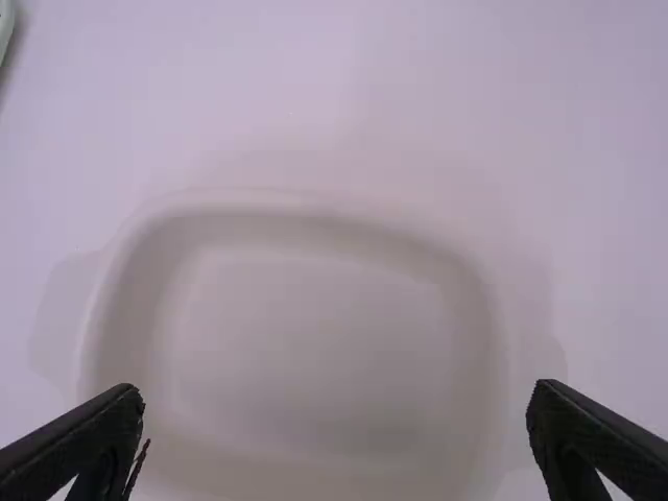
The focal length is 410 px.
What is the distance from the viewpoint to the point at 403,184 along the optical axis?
0.238m

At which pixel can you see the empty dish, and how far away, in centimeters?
(312, 334), 21.8 centimeters

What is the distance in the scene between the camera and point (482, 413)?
0.606 feet

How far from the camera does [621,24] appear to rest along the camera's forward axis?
0.259 metres

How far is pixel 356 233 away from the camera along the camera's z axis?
0.207m

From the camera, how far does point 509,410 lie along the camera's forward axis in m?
0.176

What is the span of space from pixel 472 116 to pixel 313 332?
0.159m

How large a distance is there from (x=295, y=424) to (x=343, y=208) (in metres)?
0.112

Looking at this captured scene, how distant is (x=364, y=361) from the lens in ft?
0.702

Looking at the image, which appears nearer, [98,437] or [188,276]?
[98,437]

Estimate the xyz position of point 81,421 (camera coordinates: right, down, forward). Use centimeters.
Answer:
(-4.7, 3.1, 7.5)

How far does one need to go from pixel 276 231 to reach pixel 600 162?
7.62 inches

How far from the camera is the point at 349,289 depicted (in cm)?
22.2

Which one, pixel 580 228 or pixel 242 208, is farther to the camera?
pixel 580 228

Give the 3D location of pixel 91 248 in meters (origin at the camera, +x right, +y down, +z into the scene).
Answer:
(-0.140, -0.004, 0.234)

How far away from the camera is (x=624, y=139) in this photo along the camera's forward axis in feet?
0.794

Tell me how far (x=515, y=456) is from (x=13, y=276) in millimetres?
287
